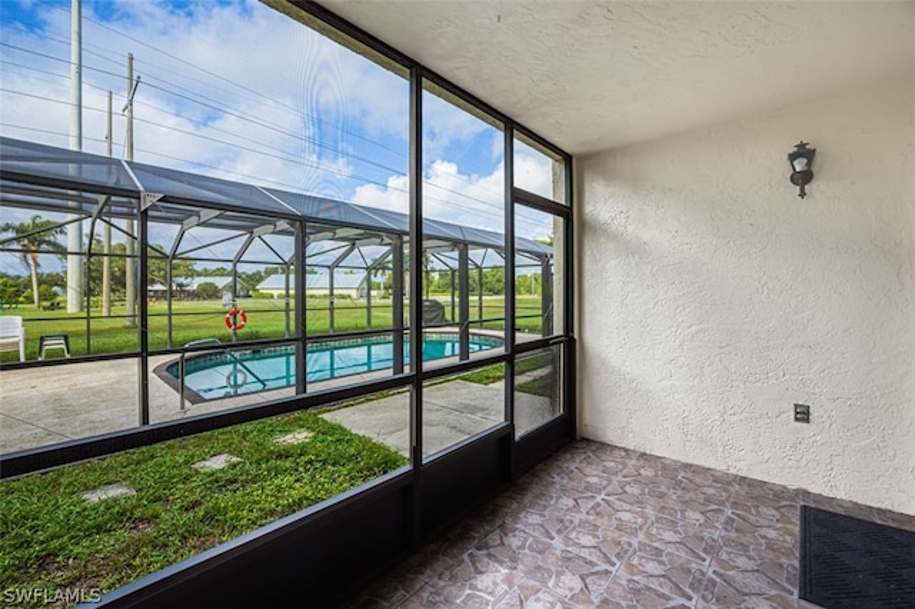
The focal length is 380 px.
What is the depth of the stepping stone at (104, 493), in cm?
265.6
